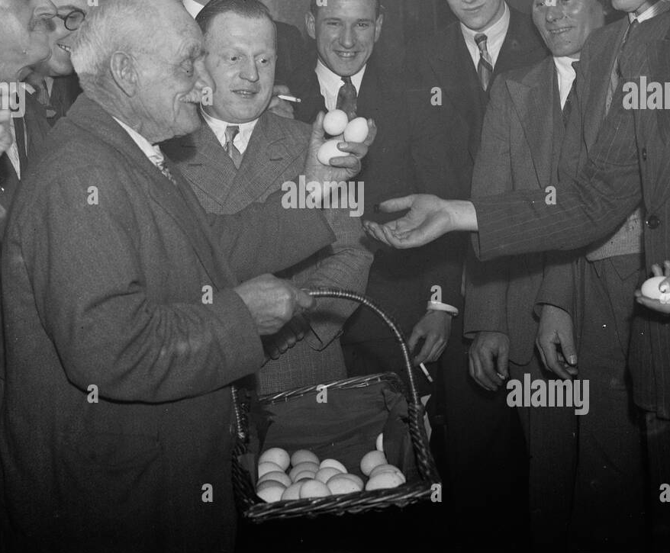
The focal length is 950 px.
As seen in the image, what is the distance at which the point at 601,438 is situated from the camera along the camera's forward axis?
3028 mm

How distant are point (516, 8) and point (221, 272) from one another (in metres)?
1.42

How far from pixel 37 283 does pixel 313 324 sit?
101 centimetres

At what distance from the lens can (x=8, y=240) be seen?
7.89 ft

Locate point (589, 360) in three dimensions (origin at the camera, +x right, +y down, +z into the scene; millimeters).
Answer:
(806, 265, 3036)

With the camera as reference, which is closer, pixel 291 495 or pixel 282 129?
pixel 291 495

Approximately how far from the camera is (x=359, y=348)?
339 centimetres

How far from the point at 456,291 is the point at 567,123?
69cm

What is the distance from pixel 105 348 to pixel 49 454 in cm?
41

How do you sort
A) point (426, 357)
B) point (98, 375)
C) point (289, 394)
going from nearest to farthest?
point (98, 375) < point (289, 394) < point (426, 357)

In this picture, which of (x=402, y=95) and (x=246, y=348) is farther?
(x=402, y=95)

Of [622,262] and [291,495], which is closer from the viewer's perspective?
[291,495]

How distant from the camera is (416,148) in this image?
3239 mm

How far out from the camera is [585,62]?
3009 millimetres

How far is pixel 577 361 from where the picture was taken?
10.0ft

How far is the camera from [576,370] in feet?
10.0

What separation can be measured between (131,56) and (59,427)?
984 mm

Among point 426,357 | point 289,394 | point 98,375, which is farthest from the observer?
point 426,357

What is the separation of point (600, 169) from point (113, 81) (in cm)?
149

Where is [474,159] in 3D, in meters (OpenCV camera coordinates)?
(0.47, -0.40, 3.19)

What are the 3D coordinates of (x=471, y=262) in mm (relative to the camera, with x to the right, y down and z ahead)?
(465, -47, 3256)

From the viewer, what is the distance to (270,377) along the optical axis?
3.05 meters

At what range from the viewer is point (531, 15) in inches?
124
